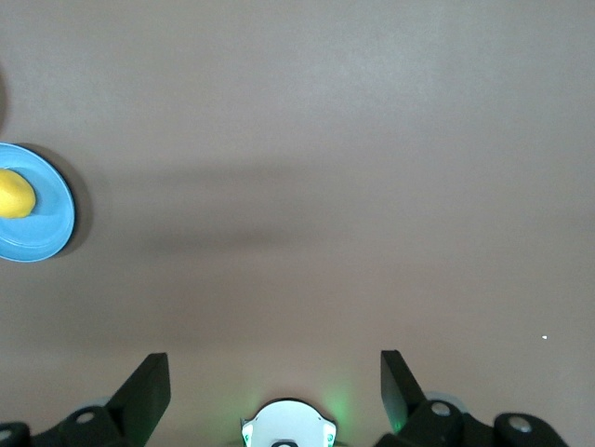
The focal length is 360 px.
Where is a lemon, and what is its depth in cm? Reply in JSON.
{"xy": [17, 196], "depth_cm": 54.3}
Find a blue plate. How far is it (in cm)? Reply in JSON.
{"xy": [33, 237], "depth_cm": 60.9}
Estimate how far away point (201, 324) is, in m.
0.655
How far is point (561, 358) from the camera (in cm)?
64.8
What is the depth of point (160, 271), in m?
0.627
